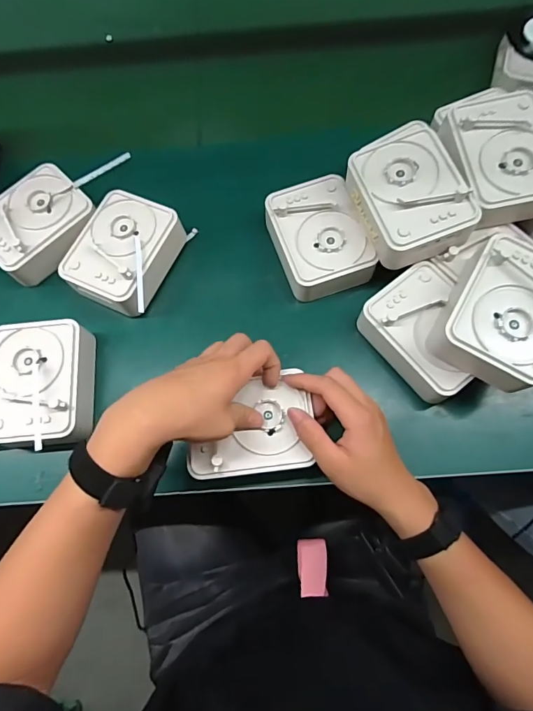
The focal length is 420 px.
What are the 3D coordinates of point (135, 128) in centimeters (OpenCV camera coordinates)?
(-20.5, -35.6, 65.4)

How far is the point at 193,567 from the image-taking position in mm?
537

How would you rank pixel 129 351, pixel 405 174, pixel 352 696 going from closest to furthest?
pixel 352 696 < pixel 405 174 < pixel 129 351

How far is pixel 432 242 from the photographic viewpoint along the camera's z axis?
412mm

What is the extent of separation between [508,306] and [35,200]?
52.0cm

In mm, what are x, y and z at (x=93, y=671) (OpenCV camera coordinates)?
(-417, 764, 999)

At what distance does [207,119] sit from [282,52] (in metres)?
0.151

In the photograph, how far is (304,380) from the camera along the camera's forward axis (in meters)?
0.392

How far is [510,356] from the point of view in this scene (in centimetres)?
36.5

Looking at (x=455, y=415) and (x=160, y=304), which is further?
(x=160, y=304)

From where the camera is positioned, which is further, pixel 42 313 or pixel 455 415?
pixel 42 313

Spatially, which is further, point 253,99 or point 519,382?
point 253,99

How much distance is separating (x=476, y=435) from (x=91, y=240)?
1.529 feet

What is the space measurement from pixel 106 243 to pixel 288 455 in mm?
303

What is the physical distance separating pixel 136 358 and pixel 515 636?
0.447 meters

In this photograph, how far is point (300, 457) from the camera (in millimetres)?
388

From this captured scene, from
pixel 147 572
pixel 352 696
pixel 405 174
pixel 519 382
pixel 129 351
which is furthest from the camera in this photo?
pixel 147 572

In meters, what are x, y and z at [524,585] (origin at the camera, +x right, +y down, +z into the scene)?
(0.455, 0.407, 0.735)

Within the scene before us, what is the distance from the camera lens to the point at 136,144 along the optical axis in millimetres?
657

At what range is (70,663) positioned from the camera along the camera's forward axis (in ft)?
3.256

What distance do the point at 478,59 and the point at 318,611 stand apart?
73.7 centimetres

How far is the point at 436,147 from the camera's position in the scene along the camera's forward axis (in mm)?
432

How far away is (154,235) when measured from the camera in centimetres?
46.4
